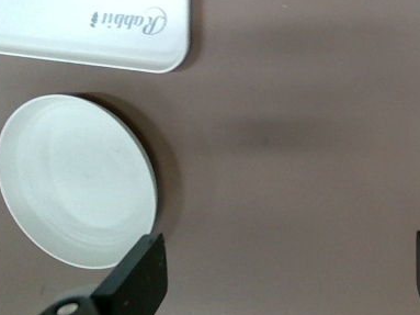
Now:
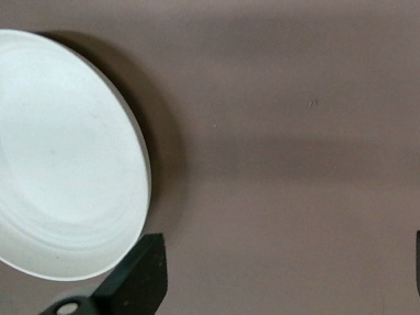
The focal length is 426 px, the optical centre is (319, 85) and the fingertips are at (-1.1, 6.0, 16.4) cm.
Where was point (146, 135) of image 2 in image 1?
[154, 164]
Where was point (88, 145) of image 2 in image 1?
[112, 171]
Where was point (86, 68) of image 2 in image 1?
[110, 118]
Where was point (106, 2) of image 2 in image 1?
[127, 75]
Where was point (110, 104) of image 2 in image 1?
[127, 143]
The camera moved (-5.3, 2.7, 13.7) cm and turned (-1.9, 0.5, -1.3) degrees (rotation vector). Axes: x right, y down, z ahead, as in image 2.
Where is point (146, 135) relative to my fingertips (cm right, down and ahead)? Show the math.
Same point in image 1: (154, 164)
Lens distortion: small, but there's too little parallax to triangulate reliably
Depth ≈ 31.2 cm
Right of the camera = (x - centre x) * depth / focal length = (146 - 319) * 31.2 / 426 = -12.7 cm
Down from the camera = (y - centre y) * depth / focal length = (135 - 85) * 31.2 / 426 = 3.7 cm
From the fingertips = (right, down, depth) - fingertips = (-12.7, 3.7, 31.2) - (-1.1, 6.0, 16.4) = (-11.6, -2.3, 14.8) cm
Would closing now pinch that exact spot? no
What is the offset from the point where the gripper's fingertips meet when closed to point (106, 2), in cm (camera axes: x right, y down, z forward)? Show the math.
Same point in image 1: (127, 75)
Lens distortion: small
Corrected for the turn = (127, 75) rotated by (1.9, -0.5, 1.3) degrees = (123, 56)
Disparity in y = 56 - 2 = 54 px
Pixels from centre = 56 - 85 = -29 px
Depth = (focal length * move down - pixels from centre * move ahead) / disparity = (426 * 2.7 - (-29) * 13.7) / 54 = (1150.2 - (-397.3)) / 54 = 1547.5 / 54 = 28.7 cm
Right of the camera ≈ -14.5 cm
Down from the camera ≈ -5.6 cm
From the fingertips = (right, down, depth) - fingertips = (-14.5, -5.6, 28.7) - (-1.1, 6.0, 16.4) = (-13.4, -11.6, 12.3) cm
Would closing now pinch that exact spot? no
